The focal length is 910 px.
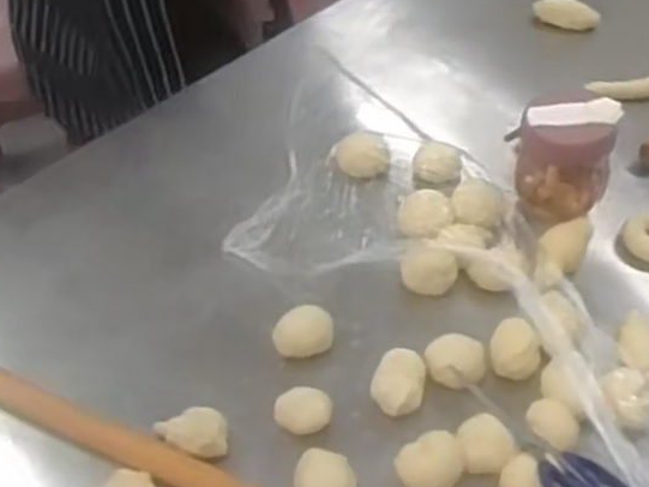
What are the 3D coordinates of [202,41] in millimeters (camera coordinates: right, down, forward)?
(-173, -284, 1299)

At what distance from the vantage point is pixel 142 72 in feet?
4.265

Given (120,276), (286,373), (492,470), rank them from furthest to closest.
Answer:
1. (120,276)
2. (286,373)
3. (492,470)

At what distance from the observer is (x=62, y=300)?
861 mm

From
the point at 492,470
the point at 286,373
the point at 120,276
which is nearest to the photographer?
the point at 492,470

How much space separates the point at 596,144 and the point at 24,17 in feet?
3.264

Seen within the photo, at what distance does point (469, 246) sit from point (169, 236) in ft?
0.981

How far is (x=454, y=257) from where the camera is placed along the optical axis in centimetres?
82.0

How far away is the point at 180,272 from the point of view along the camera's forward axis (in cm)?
87.5

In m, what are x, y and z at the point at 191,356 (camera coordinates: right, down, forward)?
(-0.117, 0.100, 0.798)

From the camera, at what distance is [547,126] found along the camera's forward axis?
807 mm

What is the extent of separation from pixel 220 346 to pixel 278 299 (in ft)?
0.233

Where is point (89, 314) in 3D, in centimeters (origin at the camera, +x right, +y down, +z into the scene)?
(-22.0, 6.7, 84.6)

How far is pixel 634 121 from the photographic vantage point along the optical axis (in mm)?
953

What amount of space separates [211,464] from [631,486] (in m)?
0.316

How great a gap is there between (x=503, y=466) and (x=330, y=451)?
0.433 ft

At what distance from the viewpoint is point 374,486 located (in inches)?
27.64

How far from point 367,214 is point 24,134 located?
1407 mm

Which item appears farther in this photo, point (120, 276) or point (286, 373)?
point (120, 276)

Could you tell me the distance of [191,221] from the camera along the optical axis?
92.6 centimetres

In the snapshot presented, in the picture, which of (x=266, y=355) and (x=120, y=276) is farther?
(x=120, y=276)

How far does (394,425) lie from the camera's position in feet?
2.389
